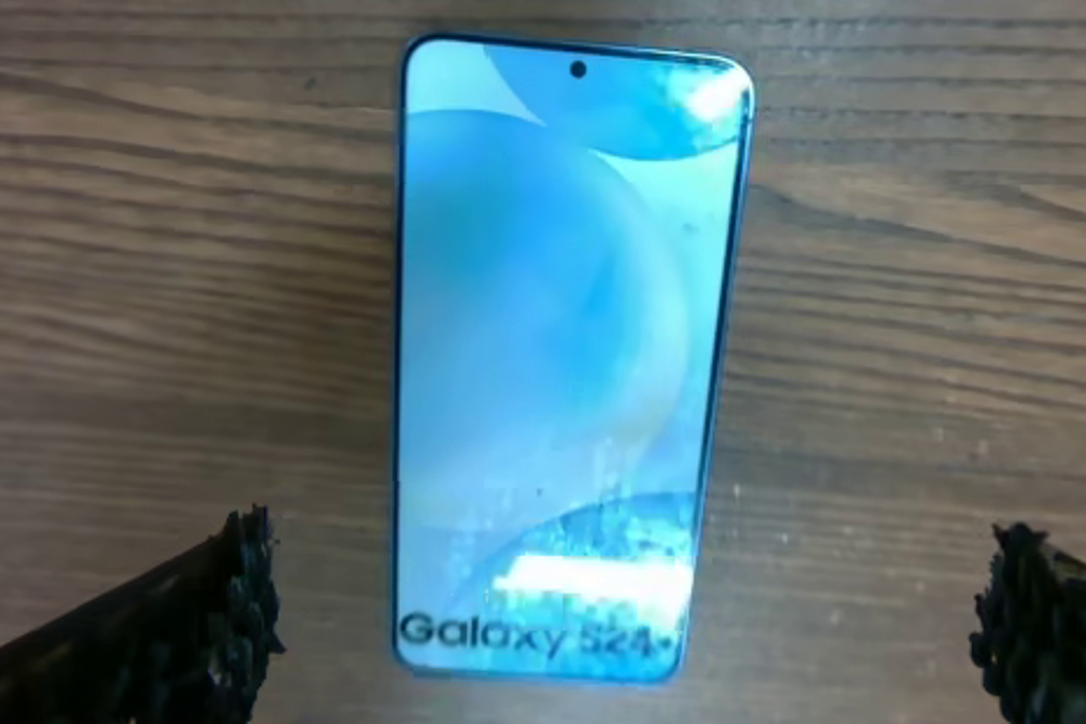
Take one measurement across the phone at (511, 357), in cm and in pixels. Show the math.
True size ≈ 7.4 cm
Edges: (395, 352), (717, 366)
Size in the image = √((717 - 395)² + (366 - 352)²) = 322 px
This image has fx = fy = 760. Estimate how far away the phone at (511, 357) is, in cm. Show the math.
Depth = focal length × true size / size in the image = 760 × 7.4 / 322 = 17.5 cm
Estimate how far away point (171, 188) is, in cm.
17.0
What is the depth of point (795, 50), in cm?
16.9
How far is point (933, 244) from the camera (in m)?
0.182
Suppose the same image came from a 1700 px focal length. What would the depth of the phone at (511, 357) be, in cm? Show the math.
Depth = focal length × true size / size in the image = 1700 × 7.4 / 322 = 39.1 cm
